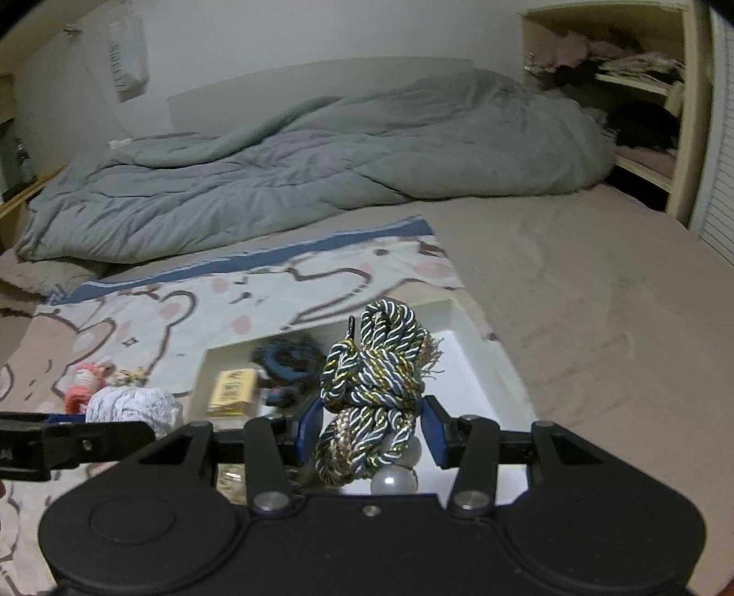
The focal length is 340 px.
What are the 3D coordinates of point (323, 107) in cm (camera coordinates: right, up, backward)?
(-16.4, 67.6, -93.8)

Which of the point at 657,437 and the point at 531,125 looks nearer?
the point at 657,437

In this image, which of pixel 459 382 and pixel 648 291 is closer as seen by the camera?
pixel 459 382

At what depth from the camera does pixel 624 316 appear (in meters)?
0.422

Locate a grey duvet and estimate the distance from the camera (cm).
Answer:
[321, 169], 74.8 cm

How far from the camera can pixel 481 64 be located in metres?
1.011

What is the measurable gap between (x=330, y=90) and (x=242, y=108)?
32.3cm

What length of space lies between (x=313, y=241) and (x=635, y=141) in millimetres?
1048

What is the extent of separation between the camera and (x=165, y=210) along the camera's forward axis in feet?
2.354

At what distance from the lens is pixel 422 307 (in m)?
0.406

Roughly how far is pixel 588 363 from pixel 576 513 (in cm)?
40.9

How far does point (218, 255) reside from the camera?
697 mm

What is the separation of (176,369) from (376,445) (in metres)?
0.412

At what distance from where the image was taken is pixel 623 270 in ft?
1.652

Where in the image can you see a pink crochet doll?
(84, 387)

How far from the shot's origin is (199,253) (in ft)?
2.378

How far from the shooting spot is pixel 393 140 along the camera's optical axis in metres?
0.798

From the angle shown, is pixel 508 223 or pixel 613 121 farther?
pixel 613 121

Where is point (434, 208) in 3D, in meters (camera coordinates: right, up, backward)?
(0.136, 0.250, -0.743)

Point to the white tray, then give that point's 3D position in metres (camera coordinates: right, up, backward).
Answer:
(479,362), at (0.111, -0.047, -0.352)
